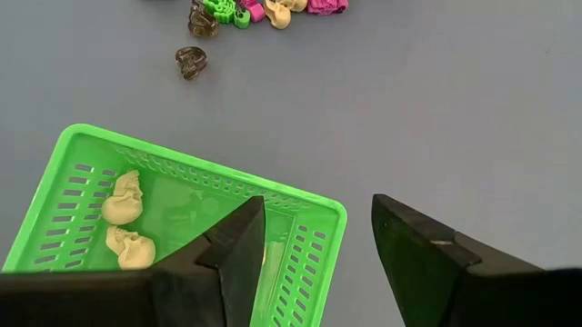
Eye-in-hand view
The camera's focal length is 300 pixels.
Would a gripper entering from the left border of the photo reach the dark trinket sooner than one entering from the right border?
yes

Laying a cloth over one half of the frame, left or right, which half leaves the dark trinket covered?
left

